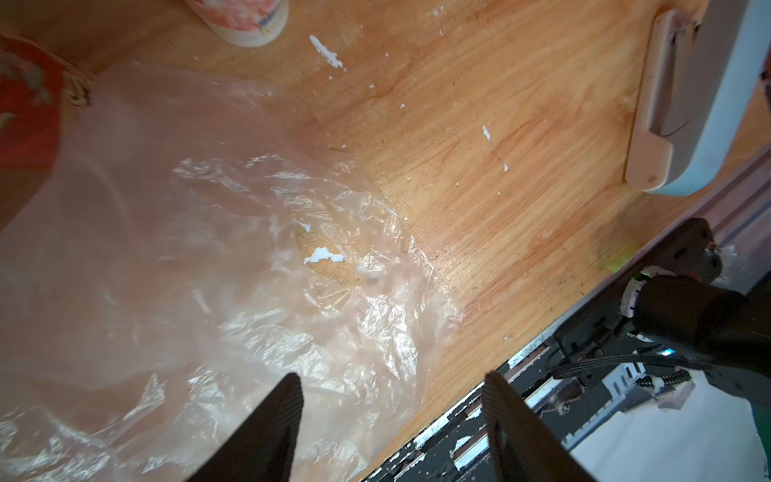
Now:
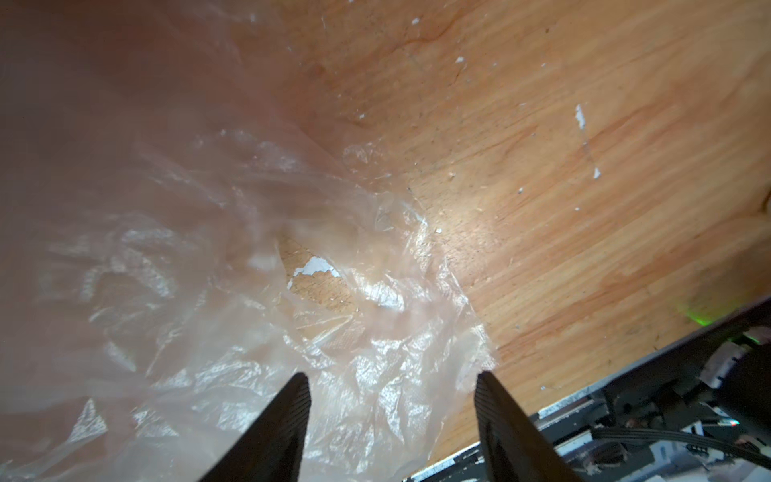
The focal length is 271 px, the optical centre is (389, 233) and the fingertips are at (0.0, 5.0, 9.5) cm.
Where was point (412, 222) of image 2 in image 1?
[386, 213]
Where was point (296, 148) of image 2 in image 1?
[302, 166]
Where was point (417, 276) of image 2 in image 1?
[394, 251]
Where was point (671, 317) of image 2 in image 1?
[587, 267]
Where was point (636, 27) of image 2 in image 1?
[508, 77]
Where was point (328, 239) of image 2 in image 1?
[328, 228]
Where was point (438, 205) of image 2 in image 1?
[402, 200]
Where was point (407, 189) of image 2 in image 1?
[379, 191]
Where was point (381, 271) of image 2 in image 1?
[367, 247]
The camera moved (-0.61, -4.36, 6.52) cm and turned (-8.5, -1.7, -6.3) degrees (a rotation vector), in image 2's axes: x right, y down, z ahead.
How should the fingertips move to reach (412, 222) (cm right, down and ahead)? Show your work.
In image 1: (386, 213)
Lens distortion: small
Without the rotation = (386, 213) rotated by (8.5, 1.7, 6.3) degrees = (399, 172)
Disparity in y = 172 - 222 = -50 px
Pixels from centre = 172 - 233 = -61 px
Depth = (focal length * move down - pixels from centre * move ahead) / disparity = (271 * (-4.36) - (-61) * 6.52) / (-50) = (-1181.56 - (-397.72)) / (-50) = -783.84 / (-50) = 15.7 cm
Right of the camera = (x - centre x) * depth / focal length = (412 - 389) * 15.7 / 271 = 1.3 cm
Down from the camera = (y - centre y) * depth / focal length = (222 - 233) * 15.7 / 271 = -0.6 cm
From the fingertips = (right, down, depth) - fingertips = (1.3, -0.6, 15.7) - (0.0, 5.0, 9.5) = (1.3, -5.6, 6.2) cm
Would closing now pinch that exact spot? no
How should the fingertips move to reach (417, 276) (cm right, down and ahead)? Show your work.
In image 1: (394, 251)
Lens distortion: small
Without the rotation = (394, 251) rotated by (8.5, 1.7, 6.3) degrees = (402, 212)
Disparity in y = 212 - 276 = -64 px
Pixels from centre = 212 - 233 = -21 px
Depth = (focal length * move down - pixels from centre * move ahead) / disparity = (271 * (-4.36) - (-21) * 6.52) / (-64) = (-1181.56 - (-136.92)) / (-64) = -1044.64 / (-64) = 16.3 cm
Right of the camera ~ 1.6 cm
Down from the camera ~ 2.4 cm
From the fingertips = (right, down, depth) - fingertips = (1.6, 2.4, 16.3) - (0.0, 5.0, 9.5) = (1.6, -2.6, 6.8) cm
Would closing now pinch that exact spot? no
